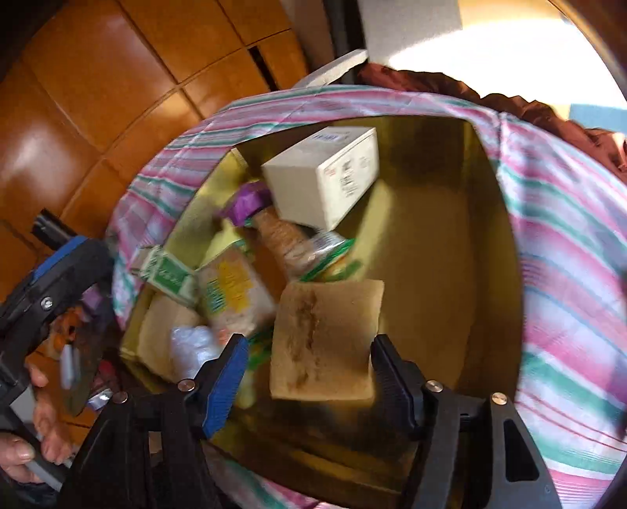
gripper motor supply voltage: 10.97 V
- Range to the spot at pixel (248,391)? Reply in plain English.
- Its depth is about 6.3 inches.
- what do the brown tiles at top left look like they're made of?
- glazed ceramic
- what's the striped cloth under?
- the big gold container
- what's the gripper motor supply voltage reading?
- 10.97 V
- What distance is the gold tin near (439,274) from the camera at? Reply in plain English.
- Roughly 6.0 inches from the viewpoint.
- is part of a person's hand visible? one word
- Yes
